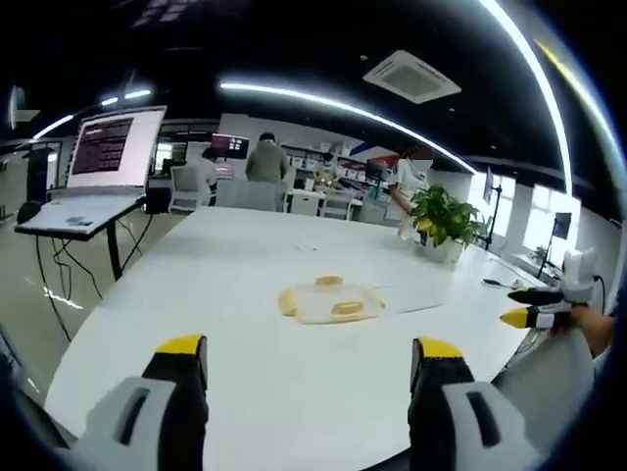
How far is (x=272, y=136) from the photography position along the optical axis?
265.4cm

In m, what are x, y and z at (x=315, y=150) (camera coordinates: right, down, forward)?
(0.161, -2.642, 5.470)

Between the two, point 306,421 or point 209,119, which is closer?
point 306,421

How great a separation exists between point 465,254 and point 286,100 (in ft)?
17.20

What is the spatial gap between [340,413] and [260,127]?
6206 mm

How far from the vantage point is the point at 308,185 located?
531.1 centimetres

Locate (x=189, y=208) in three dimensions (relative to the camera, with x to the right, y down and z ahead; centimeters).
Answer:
(-143.5, -41.8, 213.9)

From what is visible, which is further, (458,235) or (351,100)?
(351,100)

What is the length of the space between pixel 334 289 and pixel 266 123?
601.1 cm

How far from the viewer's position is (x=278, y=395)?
184 millimetres

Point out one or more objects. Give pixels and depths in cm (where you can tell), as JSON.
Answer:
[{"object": "white table", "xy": [196, 295], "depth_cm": 32.8}, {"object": "laptop", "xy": [102, 162]}, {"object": "clear plastic food container", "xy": [331, 303]}]

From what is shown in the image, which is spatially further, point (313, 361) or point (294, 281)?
point (294, 281)

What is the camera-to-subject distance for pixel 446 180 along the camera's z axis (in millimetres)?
5562

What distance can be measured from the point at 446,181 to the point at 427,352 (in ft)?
24.28

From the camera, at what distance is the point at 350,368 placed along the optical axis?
238mm

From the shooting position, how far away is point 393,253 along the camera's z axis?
0.80 meters

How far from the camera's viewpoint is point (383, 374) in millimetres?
228

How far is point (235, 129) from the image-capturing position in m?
4.95
